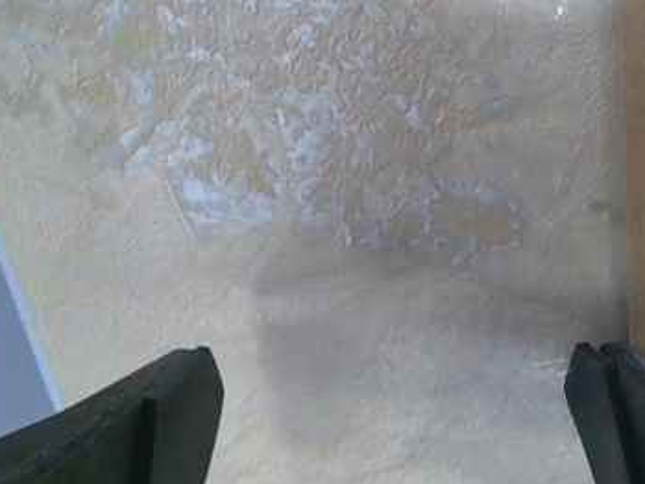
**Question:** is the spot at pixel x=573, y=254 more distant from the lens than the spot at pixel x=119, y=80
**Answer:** no

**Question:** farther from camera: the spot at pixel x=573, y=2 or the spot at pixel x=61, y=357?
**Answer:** the spot at pixel x=61, y=357

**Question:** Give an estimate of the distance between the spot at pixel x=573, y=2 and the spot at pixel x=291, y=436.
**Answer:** 0.112 metres

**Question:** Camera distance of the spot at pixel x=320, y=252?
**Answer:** 0.162 metres

